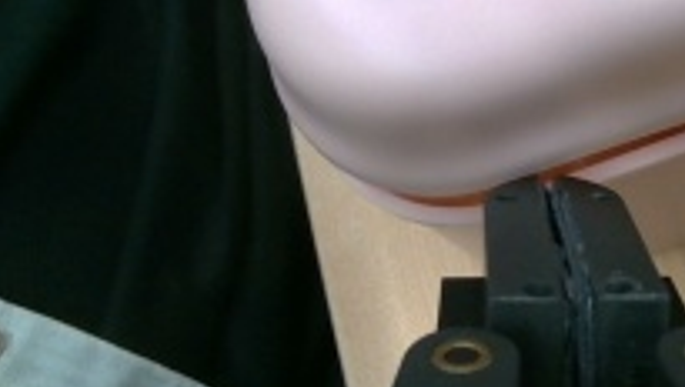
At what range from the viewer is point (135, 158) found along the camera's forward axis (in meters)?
0.268

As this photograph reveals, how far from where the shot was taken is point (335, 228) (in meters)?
0.258

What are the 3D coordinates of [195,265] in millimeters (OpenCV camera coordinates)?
(-49, 25, 268)

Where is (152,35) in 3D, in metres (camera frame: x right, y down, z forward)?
(-0.068, -0.059, 0.284)

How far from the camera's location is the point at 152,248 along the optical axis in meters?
0.262

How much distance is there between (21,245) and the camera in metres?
0.244

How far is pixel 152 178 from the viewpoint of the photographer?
0.875 feet

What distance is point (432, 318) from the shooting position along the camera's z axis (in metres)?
0.238

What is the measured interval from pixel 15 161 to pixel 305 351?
0.375 ft

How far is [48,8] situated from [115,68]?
0.091ft

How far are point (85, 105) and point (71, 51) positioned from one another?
0.019 metres

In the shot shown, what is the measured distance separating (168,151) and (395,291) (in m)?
0.095

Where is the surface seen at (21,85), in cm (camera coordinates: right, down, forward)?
(-9.9, -3.5, 25.4)

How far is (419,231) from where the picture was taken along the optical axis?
0.806ft

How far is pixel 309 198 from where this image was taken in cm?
26.5

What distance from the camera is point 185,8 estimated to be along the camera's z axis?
0.960 ft

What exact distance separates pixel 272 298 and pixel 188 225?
3.9cm
